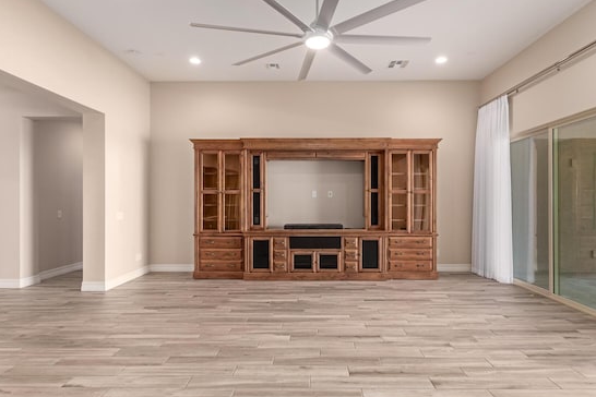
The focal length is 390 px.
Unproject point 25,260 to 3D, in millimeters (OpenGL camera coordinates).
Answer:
(-4016, -914, -5901)

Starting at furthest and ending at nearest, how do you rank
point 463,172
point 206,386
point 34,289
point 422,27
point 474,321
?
point 463,172 > point 34,289 > point 422,27 > point 474,321 > point 206,386

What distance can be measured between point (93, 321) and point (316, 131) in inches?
176

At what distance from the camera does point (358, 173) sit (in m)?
6.90

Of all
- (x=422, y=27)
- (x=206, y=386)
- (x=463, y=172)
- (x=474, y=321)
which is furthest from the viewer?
(x=463, y=172)

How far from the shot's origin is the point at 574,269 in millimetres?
4523

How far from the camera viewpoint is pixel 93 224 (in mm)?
5568

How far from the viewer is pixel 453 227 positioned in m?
6.83

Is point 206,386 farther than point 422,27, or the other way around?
point 422,27

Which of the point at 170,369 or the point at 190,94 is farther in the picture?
the point at 190,94

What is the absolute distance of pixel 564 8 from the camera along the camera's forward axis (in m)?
4.22

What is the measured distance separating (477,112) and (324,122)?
2688 mm

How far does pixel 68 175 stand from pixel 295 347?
226 inches

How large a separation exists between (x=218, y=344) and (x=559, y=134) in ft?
15.3

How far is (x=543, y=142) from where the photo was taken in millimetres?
5146

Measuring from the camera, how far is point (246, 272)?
20.6ft

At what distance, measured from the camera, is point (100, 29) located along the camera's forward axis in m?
4.95

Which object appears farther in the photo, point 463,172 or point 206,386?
point 463,172

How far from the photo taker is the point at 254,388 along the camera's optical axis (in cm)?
253

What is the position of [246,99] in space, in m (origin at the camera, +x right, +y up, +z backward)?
(-0.91, 1.75, -7.00)

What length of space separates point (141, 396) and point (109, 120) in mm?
4384

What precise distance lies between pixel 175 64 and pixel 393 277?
15.8ft

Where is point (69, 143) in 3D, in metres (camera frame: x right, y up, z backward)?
(-3.98, 0.96, -6.97)
